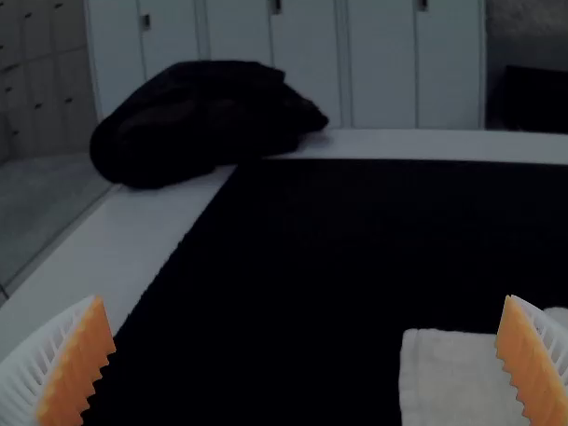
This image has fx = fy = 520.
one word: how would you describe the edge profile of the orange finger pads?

Serrated

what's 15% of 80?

It's 12

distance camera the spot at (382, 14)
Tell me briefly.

About 315 cm.

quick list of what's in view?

A black bag or bundle, a white table with a black mat, a pale cloth, lockers, and two gripper fingers with orange pads.

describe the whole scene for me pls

A dim indoor room with a white table mostly covered by a black mat. A dark, lumpy bag-like bundle sits at the back left of the table, and a pale cloth lies near the right gripper finger. Light-coloured lockers or cabinets stand behind the table.

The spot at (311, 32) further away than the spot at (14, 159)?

No

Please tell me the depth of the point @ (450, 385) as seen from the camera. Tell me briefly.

I'd say 36 cm.

